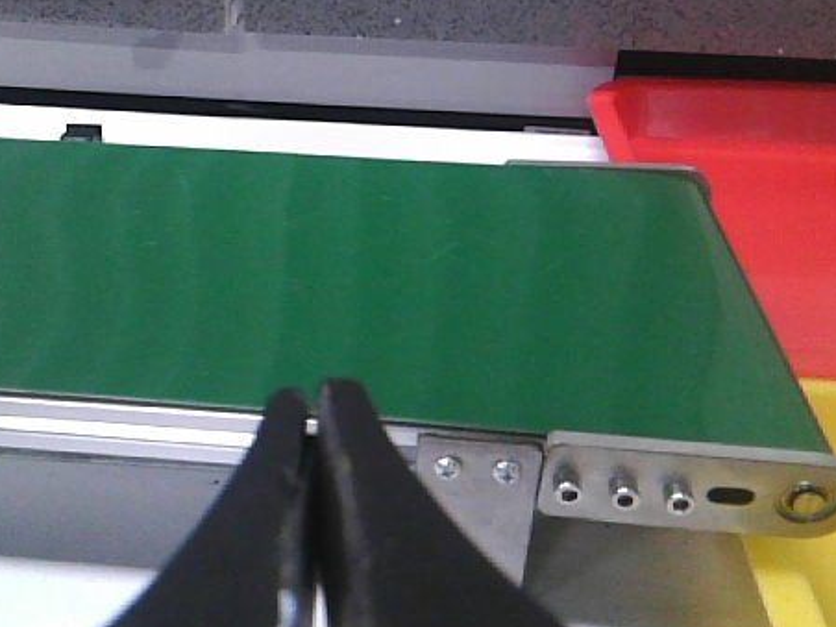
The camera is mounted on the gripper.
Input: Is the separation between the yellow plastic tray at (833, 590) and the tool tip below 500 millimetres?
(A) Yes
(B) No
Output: (A) Yes
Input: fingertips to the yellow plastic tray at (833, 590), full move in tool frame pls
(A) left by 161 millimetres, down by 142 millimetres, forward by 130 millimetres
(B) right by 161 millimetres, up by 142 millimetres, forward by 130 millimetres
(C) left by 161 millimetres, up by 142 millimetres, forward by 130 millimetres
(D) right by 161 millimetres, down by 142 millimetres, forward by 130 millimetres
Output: (D) right by 161 millimetres, down by 142 millimetres, forward by 130 millimetres
